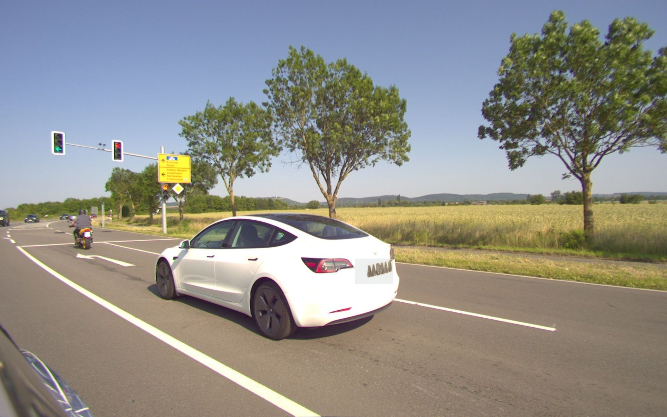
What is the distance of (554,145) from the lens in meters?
16.2

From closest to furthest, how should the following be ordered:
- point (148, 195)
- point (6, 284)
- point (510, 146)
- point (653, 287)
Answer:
1. point (653, 287)
2. point (6, 284)
3. point (510, 146)
4. point (148, 195)

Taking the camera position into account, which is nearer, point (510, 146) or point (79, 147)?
point (510, 146)

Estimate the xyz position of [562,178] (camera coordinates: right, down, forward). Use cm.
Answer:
(1027, -123, 1519)

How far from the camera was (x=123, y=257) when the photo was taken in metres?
11.7

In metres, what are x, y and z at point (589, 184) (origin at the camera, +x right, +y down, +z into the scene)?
(11.03, -0.96, 14.66)

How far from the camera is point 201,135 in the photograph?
35835 mm

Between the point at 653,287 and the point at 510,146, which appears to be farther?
the point at 510,146

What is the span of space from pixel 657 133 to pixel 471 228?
9712 millimetres

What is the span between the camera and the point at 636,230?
16329 millimetres

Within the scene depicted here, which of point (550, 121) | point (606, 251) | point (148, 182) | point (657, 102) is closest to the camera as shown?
point (657, 102)

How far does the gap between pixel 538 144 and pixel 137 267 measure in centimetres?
1699

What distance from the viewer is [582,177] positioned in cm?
1475

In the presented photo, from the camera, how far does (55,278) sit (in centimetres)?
792

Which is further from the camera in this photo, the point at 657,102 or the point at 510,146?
the point at 510,146

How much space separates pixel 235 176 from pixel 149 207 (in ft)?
96.0

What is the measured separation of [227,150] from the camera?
3158cm

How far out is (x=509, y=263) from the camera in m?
9.52

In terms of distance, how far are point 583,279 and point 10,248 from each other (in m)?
20.8

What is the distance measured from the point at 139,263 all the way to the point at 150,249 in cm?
470

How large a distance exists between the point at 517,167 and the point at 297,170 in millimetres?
15891

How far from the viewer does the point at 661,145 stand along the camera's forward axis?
14.6 meters

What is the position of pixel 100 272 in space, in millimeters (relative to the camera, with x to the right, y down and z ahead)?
(-5701, 1593, 8685)
